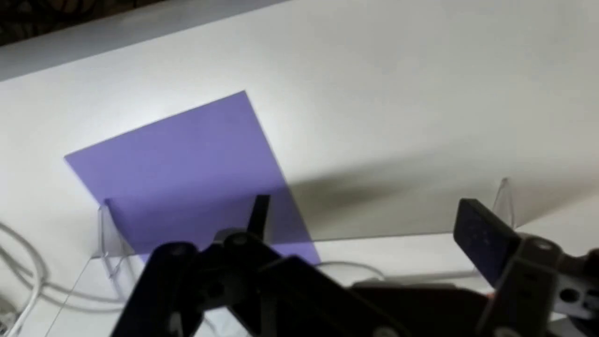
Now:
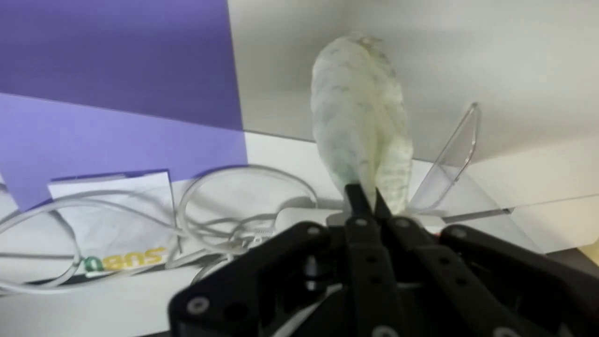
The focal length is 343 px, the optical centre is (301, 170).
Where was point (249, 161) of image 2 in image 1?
[322, 260]
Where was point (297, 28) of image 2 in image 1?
[334, 169]
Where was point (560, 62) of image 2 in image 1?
[582, 127]
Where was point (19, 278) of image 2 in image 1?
out of view
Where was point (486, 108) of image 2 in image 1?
[520, 180]
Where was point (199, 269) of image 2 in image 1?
out of view
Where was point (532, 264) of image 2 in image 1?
on the gripper
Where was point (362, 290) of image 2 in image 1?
on the gripper
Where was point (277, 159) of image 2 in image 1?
[343, 255]
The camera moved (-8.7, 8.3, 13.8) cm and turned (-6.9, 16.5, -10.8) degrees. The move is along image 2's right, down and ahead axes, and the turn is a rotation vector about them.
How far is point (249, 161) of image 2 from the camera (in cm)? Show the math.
Same point in image 1: (322, 260)
Lens distortion: small
Without the rotation = (322, 260) rotated by (6.9, -16.5, 10.8) degrees = (209, 212)
Disparity in y = 212 - 161 = 51 px
Pixels from centre = 212 - 170 = 42 px
Depth = (focal length * move down - pixels from centre * move ahead) / disparity = (343 * 8.3 - 42 * 13.8) / 51 = (2846.9 - 579.6) / 51 = 2267.3 / 51 = 44.5 cm
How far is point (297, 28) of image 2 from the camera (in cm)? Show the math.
Same point in image 1: (334, 169)
Lens distortion: small
Without the rotation = (334, 169) rotated by (6.9, -16.5, 10.8) degrees = (238, 124)
Disparity in y = 124 - 28 = 96 px
Pixels from centre = 124 - 170 = -46 px
Depth = (focal length * move down - pixels from centre * move ahead) / disparity = (343 * 8.3 - (-46) * 13.8) / 96 = (2846.9 - (-634.8)) / 96 = 3481.7 / 96 = 36.3 cm
